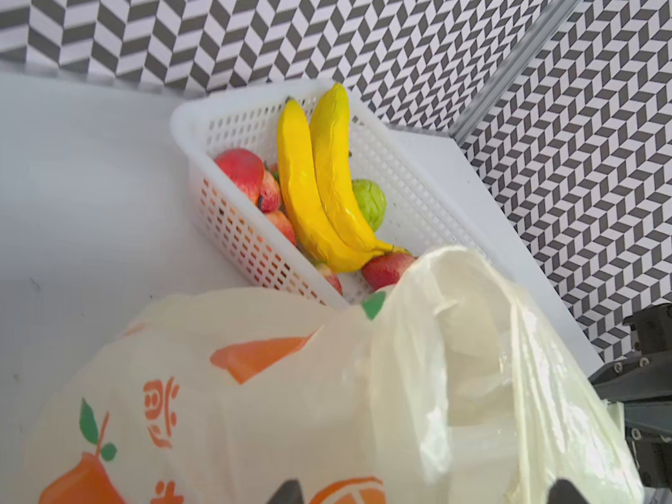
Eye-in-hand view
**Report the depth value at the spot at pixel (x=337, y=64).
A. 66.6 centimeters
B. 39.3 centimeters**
A

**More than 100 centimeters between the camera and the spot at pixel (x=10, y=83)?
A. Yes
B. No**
B

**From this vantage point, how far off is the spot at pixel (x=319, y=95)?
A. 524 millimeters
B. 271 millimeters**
A

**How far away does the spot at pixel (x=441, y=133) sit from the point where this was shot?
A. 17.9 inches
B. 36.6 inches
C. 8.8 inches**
B

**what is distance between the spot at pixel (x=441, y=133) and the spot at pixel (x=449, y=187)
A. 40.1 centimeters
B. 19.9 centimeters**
B

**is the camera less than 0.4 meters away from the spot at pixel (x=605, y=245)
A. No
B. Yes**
A

